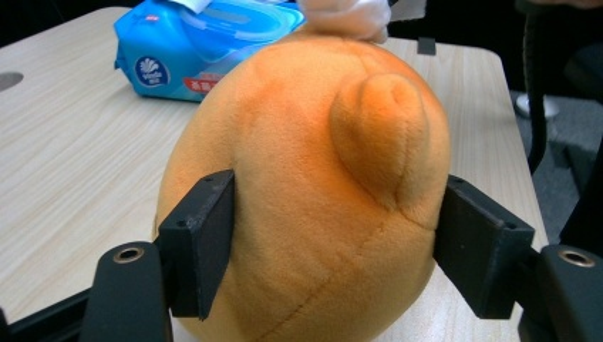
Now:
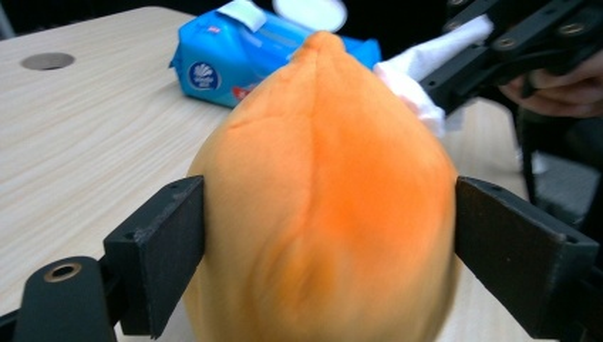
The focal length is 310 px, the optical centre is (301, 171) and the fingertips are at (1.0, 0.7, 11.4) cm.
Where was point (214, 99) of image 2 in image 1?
[169, 94]
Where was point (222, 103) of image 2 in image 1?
[179, 97]
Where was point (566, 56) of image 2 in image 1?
out of view
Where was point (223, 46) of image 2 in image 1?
[165, 34]
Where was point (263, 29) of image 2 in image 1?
[209, 8]
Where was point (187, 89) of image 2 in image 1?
[139, 88]
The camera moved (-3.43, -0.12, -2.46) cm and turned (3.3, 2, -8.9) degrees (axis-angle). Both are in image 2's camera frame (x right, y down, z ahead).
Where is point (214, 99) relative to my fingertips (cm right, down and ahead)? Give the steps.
In image 1: (169, 94)
Lens distortion: small
Without the rotation = (169, 94) rotated by (-3.3, -2, 8.9) degrees = (170, 91)
Disparity in x = 170 - 214 = -44 px
Pixels from centre = 170 - 301 = -131 px
Depth = (focal length * move right - pixels from centre * move ahead) / disparity = (310 * (-3.43) - (-131) * (-2.46)) / (-44) = (-1063.3 - 322.26) / (-44) = -1385.56 / (-44) = 31.5 cm
Right of the camera = (x - centre x) * depth / focal length = (214 - 301) * 31.5 / 310 = -8.8 cm
Down from the camera = (y - centre y) * depth / focal length = (99 - 171) * 31.5 / 310 = -7.3 cm
From the fingertips = (right, down, depth) - fingertips = (-8.8, -7.3, 31.5) - (1.0, 0.7, 11.4) = (-9.8, -8.0, 20.1) cm
If I closed now, would that point be between the fingertips? no
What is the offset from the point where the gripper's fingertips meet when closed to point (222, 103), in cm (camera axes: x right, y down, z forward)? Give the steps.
In image 1: (179, 97)
Lens distortion: small
Without the rotation = (179, 97) rotated by (-3.3, -2, 8.9) degrees = (180, 96)
Disparity in x = 180 - 222 = -42 px
Pixels from centre = 180 - 301 = -121 px
Depth = (focal length * move right - pixels from centre * move ahead) / disparity = (310 * (-3.43) - (-121) * (-2.46)) / (-42) = (-1063.3 - 297.66) / (-42) = -1360.96 / (-42) = 32.4 cm
Right of the camera = (x - centre x) * depth / focal length = (222 - 301) * 32.4 / 310 = -8.3 cm
Down from the camera = (y - centre y) * depth / focal length = (103 - 171) * 32.4 / 310 = -7.1 cm
From the fingertips = (right, down, depth) - fingertips = (-8.3, -7.1, 32.4) - (1.0, 0.7, 11.4) = (-9.3, -7.8, 21.0) cm
If I closed now, would that point be between the fingertips? no
